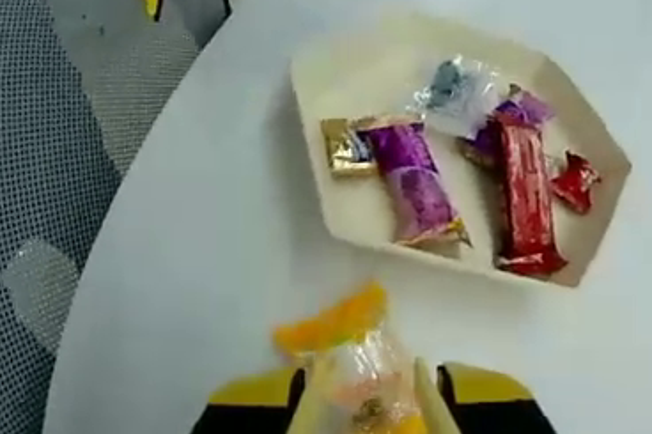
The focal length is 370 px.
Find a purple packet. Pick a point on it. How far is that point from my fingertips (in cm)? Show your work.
Where the fingertips would meet: at (404, 360), depth: about 12.8 cm
Purple packet: at (424, 211), depth: about 17.3 cm
Ahead = object depth - fingertip depth = 17.3 - 12.8 = 4.5 cm
Right of the fingertips: about 1.2 cm
Down from the fingertips: about -5.4 cm
Total distance = sqrt(ahead^2 + right^2 + down^2) = sqrt(4.5^2 + 1.2^2 + (-5.4)^2) = 7.1 cm
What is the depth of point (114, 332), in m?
0.142
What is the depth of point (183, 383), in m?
0.137
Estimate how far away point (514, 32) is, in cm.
32.7
